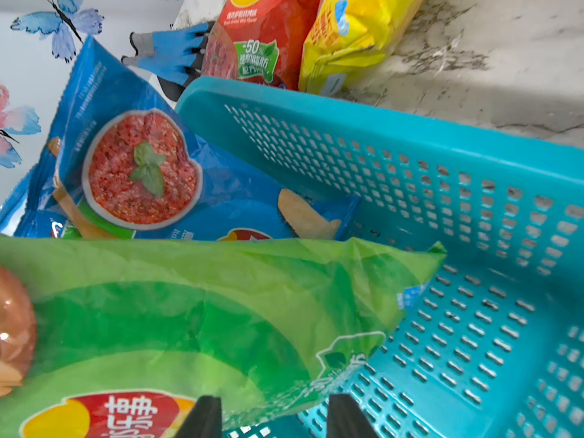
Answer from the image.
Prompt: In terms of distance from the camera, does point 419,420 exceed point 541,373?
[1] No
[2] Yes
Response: [2]

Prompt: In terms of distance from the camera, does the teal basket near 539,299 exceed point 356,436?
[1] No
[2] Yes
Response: [2]

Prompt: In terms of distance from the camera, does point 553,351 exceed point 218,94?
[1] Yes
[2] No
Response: [2]

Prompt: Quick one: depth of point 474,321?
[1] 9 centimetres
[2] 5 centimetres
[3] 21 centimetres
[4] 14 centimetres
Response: [3]

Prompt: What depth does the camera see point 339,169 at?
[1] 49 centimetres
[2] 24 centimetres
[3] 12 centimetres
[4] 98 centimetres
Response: [2]

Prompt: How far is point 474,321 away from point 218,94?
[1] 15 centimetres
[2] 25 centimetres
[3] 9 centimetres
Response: [2]

